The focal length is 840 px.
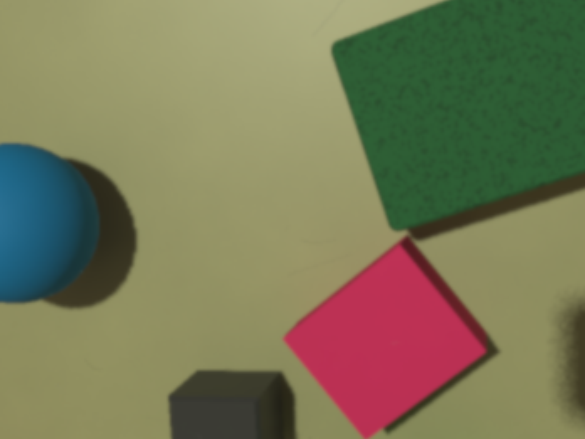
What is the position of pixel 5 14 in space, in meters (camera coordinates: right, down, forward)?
(-0.097, -0.069, 0.296)

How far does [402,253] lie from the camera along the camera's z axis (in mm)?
251

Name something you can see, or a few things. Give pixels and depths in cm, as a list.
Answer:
- sponge (516, 84): 23.6 cm
- ball (12, 222): 25.1 cm

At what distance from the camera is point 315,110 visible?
276 mm

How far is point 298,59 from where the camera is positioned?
0.275 m

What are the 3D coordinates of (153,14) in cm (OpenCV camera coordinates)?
(-4.5, -6.8, 28.4)

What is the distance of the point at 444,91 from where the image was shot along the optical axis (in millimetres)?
241

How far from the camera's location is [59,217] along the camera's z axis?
0.258m

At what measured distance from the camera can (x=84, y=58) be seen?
29.1 centimetres

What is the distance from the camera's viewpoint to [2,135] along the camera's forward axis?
0.989 ft

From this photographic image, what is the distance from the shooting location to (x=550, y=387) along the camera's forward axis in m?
0.269

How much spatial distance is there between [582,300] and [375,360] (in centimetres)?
7.0
